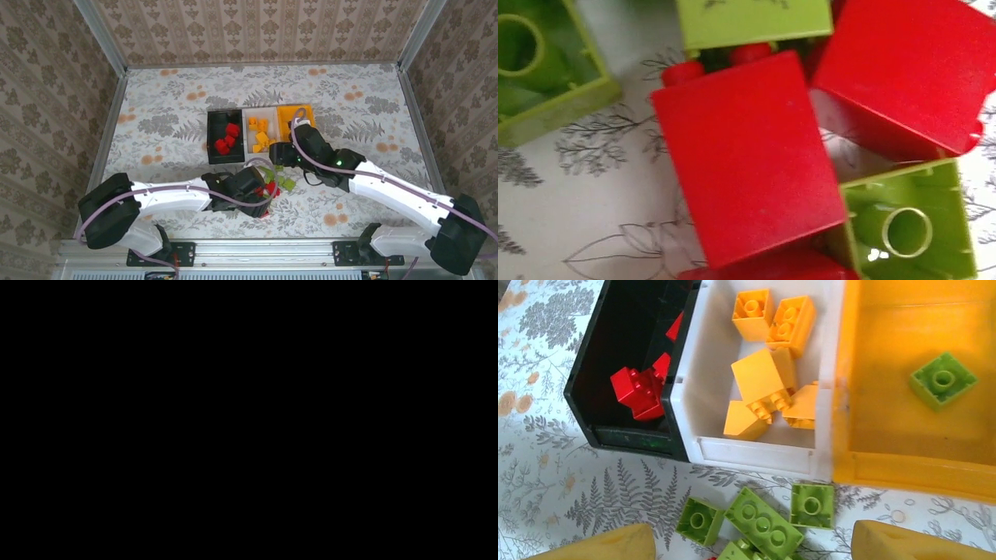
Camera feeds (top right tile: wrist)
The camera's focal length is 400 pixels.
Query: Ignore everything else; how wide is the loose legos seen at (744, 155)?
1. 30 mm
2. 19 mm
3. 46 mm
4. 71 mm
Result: 1
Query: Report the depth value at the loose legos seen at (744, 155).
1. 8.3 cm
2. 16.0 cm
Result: 1
